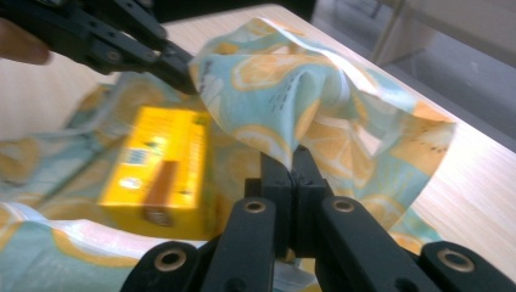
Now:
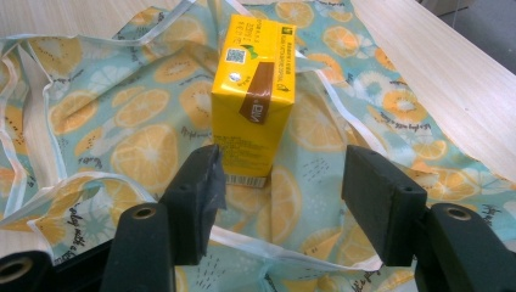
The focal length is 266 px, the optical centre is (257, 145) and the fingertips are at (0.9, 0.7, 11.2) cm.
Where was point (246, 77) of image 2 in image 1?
[144, 181]
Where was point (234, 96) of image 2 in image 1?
[128, 206]
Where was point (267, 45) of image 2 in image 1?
[174, 140]
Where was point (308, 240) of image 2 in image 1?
out of view
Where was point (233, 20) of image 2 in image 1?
[144, 114]
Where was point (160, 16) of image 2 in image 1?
[108, 94]
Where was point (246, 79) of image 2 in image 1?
[144, 183]
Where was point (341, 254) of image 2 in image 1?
out of view
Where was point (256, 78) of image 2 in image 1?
[155, 182]
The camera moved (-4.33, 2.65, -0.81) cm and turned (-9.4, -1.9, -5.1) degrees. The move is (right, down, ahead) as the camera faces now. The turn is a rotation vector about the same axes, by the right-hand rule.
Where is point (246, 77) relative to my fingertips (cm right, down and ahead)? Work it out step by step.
In image 1: (144, 181)
Lens distortion: small
Corrected for the turn = (144, 181) rotated by (9.4, 1.9, 5.1) degrees = (154, 127)
Disparity in x = 154 - 246 = -92 px
Pixels from centre = 154 - 257 = -103 px
Depth = (focal length * move right - pixels from centre * move ahead) / disparity = (266 * (-4.33) - (-103) * (-0.81)) / (-92) = (-1151.78 - 83.43) / (-92) = -1235.21 / (-92) = 13.4 cm
Right of the camera = (x - centre x) * depth / focal length = (246 - 257) * 13.4 / 266 = -0.6 cm
Down from the camera = (y - centre y) * depth / focal length = (77 - 145) * 13.4 / 266 = -3.4 cm
From the fingertips = (right, down, depth) - fingertips = (-0.6, -3.4, 13.4) - (0.9, 0.7, 11.2) = (-1.5, -4.1, 2.2) cm
Between the fingers? no
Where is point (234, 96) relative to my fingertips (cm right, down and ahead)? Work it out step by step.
In image 1: (128, 206)
Lens distortion: small
Corrected for the turn = (128, 206) rotated by (9.4, 1.9, 5.1) degrees = (138, 150)
Disparity in x = 138 - 234 = -96 px
Pixels from centre = 138 - 257 = -119 px
Depth = (focal length * move right - pixels from centre * move ahead) / disparity = (266 * (-4.33) - (-119) * (-0.81)) / (-96) = (-1151.78 - 96.39) / (-96) = -1248.17 / (-96) = 13.0 cm
Right of the camera = (x - centre x) * depth / focal length = (234 - 257) * 13.0 / 266 = -1.1 cm
Down from the camera = (y - centre y) * depth / focal length = (96 - 145) * 13.0 / 266 = -2.4 cm
From the fingertips = (right, down, depth) - fingertips = (-1.1, -2.4, 13.0) - (0.9, 0.7, 11.2) = (-2.0, -3.1, 1.8) cm
Between the fingers? no
